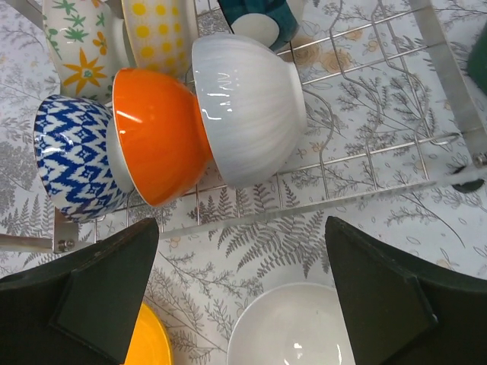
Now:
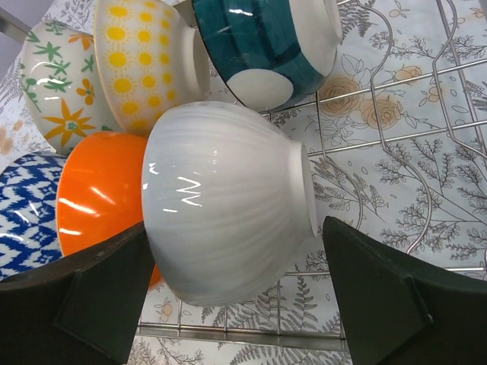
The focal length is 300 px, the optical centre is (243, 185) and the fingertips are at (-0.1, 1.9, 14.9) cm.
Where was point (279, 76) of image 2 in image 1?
[270, 20]
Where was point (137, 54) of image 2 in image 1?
[154, 5]
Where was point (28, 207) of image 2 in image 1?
[71, 129]
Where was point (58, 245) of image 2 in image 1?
[98, 162]
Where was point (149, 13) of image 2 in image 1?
out of view
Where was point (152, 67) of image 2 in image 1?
[166, 17]
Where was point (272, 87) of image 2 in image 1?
[264, 29]
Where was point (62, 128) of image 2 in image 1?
[79, 75]
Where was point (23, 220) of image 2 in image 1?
[68, 140]
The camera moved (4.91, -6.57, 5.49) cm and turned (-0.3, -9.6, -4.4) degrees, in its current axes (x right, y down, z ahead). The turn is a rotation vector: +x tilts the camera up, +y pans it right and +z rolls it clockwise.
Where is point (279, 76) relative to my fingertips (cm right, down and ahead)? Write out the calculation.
Same point in image 1: (270, 20)
Lens distortion: small
Corrected for the turn = (270, 20) rotated by (0.3, 9.6, 4.4) degrees = (335, 17)
Parallax in y = 17 − 76 = -59 px
Pixels from centre = 17 − 185 = -168 px
Depth = (focal length × move down − pixels from centre × move ahead) / parallax = (300 × (-6.57) − (-168) × 5.49) / (-59) = (-1971 − (-922.32)) / (-59) = -1048.68 / (-59) = 17.8 cm
Right of the camera = (x − centre x) × depth / focal length = (279 − 243) × 17.8 / 300 = 2.1 cm
Down from the camera = (y − centre y) × depth / focal length = (76 − 185) × 17.8 / 300 = -6.5 cm
From the fingertips = (right, down, depth) − fingertips = (2.1, -6.5, 17.8) − (-0.1, 1.9, 14.9) = (2.2, -8.4, 2.9) cm
Would closing now pinch that exact spot? no
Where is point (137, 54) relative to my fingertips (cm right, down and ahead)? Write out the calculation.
Same point in image 1: (154, 5)
Lens distortion: small
Corrected for the turn = (154, 5) rotated by (0.3, 9.6, 4.4) degrees = (220, 4)
Parallax in x = 220 − 137 = 83 px
Pixels from centre = 220 − 243 = -23 px
Depth = (focal length × move right − pixels from centre × move ahead) / parallax = (300 × 4.91 − (-23) × 5.49) / 83 = (1473 − (-126.27)) / 83 = 1599.27 / 83 = 19.3 cm
Right of the camera ≈ -6.9 cm
Down from the camera ≈ -8.6 cm
From the fingertips = (right, down, depth) − fingertips = (-6.9, -8.6, 19.3) − (-0.1, 1.9, 14.9) = (-6.8, -10.5, 4.4) cm
Would closing now pinch that exact spot? no
